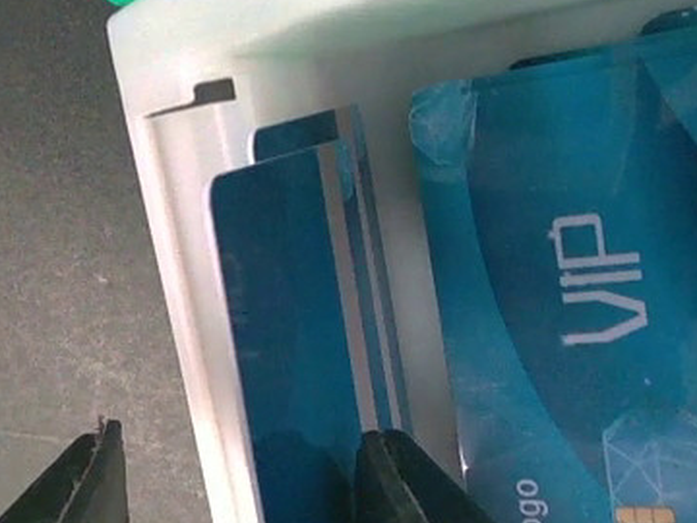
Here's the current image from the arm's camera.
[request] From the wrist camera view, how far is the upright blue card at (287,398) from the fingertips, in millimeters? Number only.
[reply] 12
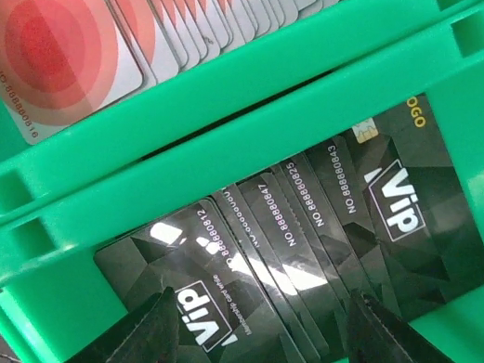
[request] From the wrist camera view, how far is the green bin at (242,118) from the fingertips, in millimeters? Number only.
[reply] 55
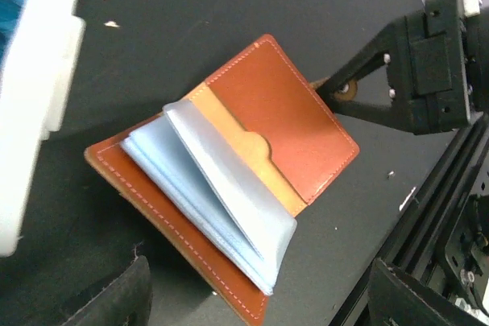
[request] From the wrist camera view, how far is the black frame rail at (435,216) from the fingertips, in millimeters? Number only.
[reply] 292
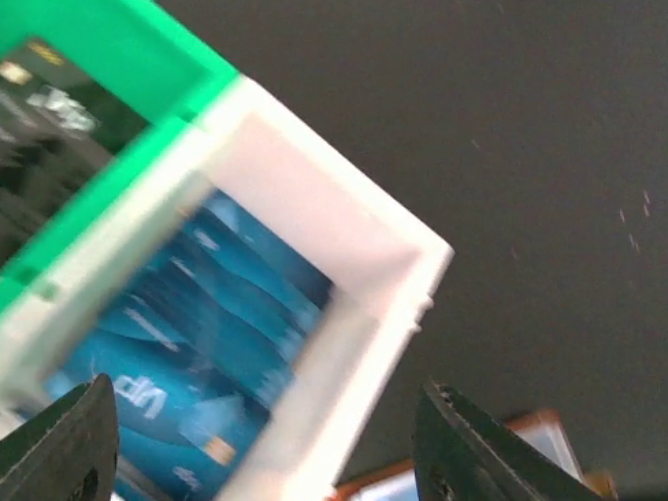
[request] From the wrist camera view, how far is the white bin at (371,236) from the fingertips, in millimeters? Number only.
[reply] 163
